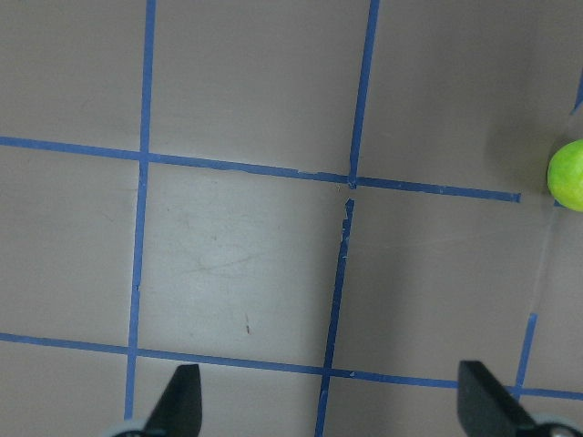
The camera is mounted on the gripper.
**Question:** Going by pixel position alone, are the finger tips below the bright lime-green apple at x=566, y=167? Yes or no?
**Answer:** Yes.

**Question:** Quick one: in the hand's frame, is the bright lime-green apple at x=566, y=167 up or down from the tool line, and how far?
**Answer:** Up by 8.2 cm.

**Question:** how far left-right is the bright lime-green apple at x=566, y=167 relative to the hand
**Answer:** Right by 27.2 cm.

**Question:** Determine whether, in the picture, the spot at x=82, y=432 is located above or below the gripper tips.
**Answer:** Below.

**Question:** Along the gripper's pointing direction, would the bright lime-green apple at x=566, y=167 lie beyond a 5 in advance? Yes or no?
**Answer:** Yes.

